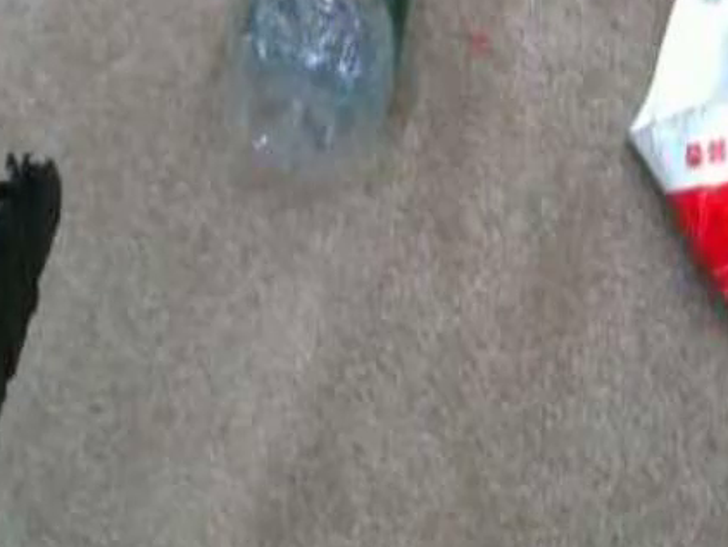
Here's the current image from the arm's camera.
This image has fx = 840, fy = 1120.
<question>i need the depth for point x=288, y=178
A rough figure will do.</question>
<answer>Roughly 313 millimetres</answer>
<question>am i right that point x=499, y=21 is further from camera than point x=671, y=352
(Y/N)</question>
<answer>Y</answer>
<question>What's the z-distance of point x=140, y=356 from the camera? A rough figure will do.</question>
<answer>Roughly 283 millimetres</answer>
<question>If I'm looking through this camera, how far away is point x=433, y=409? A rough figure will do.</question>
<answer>Roughly 281 millimetres</answer>
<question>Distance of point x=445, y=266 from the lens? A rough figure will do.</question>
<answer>Roughly 302 millimetres</answer>
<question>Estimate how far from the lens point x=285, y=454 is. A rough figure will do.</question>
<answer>Roughly 273 millimetres</answer>
